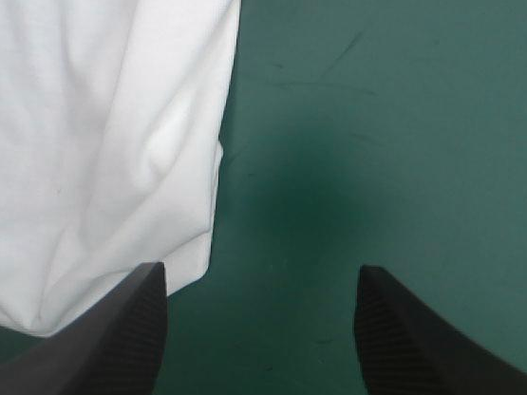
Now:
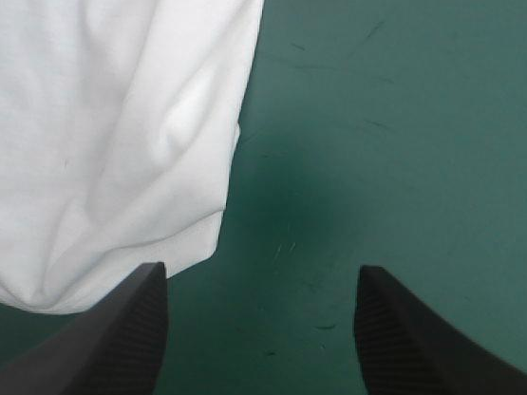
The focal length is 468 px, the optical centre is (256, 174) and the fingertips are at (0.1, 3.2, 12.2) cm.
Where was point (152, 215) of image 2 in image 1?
[140, 239]
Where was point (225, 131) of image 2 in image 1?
[205, 154]
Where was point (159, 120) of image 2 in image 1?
[138, 147]
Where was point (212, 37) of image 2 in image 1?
[186, 64]
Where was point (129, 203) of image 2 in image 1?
[117, 229]
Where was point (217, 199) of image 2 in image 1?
[203, 221]
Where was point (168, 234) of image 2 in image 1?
[157, 256]
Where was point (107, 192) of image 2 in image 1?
[95, 219]
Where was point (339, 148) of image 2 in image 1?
[326, 163]
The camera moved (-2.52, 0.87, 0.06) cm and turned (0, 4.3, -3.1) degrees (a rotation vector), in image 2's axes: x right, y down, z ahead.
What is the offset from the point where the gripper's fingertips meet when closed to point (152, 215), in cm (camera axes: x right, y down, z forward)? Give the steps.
In image 1: (140, 239)
Lens distortion: small
With the camera's turn undone = (140, 239) rotated by (0, -4.3, 3.1) degrees = (98, 233)
Disparity in x = 98 - 152 = -54 px
Pixels from centre = 98 - 256 = -158 px
Depth = (focal length * move right - pixels from centre * move ahead) / disparity = (468 * (-2.52) - (-158) * 0.06) / (-54) = (-1179.36 - (-9.48)) / (-54) = -1169.88 / (-54) = 21.7 cm
Right of the camera = (x - centre x) * depth / focal length = (152 - 256) * 21.7 / 468 = -4.8 cm
Down from the camera = (y - centre y) * depth / focal length = (215 - 174) * 21.7 / 468 = 1.9 cm
From the fingertips = (right, down, depth) - fingertips = (-4.8, 1.9, 21.7) - (0.1, 3.2, 12.2) = (-4.9, -1.3, 9.5) cm
Between the fingers? no
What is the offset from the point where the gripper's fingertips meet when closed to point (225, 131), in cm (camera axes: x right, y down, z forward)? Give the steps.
In image 1: (205, 154)
Lens distortion: small
With the camera's turn undone = (205, 154) rotated by (0, -4.3, 3.1) degrees = (170, 150)
Disparity in x = 170 - 225 = -55 px
Pixels from centre = 170 - 256 = -86 px
Depth = (focal length * move right - pixels from centre * move ahead) / disparity = (468 * (-2.52) - (-86) * 0.06) / (-55) = (-1179.36 - (-5.16)) / (-55) = -1174.2 / (-55) = 21.3 cm
Right of the camera = (x - centre x) * depth / focal length = (225 - 256) * 21.3 / 468 = -1.4 cm
Down from the camera = (y - centre y) * depth / focal length = (131 - 174) * 21.3 / 468 = -2.0 cm
From the fingertips = (right, down, depth) - fingertips = (-1.4, -2.0, 21.3) - (0.1, 3.2, 12.2) = (-1.5, -5.2, 9.1) cm
Between the fingers? no
